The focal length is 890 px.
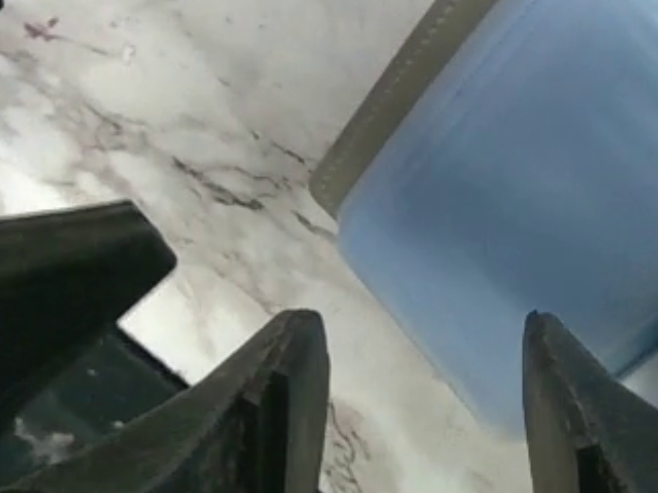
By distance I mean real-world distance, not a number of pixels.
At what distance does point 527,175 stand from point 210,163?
10.0 cm

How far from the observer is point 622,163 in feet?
0.502

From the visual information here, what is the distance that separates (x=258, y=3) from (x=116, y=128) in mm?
65

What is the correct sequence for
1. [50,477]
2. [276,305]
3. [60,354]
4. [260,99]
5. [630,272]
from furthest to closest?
[276,305] > [260,99] > [630,272] > [60,354] > [50,477]

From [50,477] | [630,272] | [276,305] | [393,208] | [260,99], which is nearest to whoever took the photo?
[50,477]

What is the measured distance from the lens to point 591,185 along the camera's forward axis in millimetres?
157

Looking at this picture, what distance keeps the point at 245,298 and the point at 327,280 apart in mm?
30

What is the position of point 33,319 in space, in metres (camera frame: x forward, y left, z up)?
(0.120, 0.037, -0.009)

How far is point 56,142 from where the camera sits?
0.891ft

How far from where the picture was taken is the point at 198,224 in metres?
0.249

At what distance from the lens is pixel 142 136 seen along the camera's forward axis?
24.9 cm

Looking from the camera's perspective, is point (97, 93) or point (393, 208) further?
point (97, 93)

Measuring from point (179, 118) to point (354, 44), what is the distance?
0.199 feet

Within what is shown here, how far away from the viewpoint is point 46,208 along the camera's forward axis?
0.287 m

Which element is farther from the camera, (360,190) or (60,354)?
(360,190)

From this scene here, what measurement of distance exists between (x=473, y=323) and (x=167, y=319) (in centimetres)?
11.6

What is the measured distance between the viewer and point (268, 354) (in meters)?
0.122

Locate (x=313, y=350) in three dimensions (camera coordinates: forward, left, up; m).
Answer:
(0.132, 0.002, -0.015)

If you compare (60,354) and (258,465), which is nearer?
(258,465)

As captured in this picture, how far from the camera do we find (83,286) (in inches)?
4.83

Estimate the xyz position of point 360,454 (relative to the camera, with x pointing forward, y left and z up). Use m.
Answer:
(0.244, -0.009, -0.056)

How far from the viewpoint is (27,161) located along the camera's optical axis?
0.283 meters
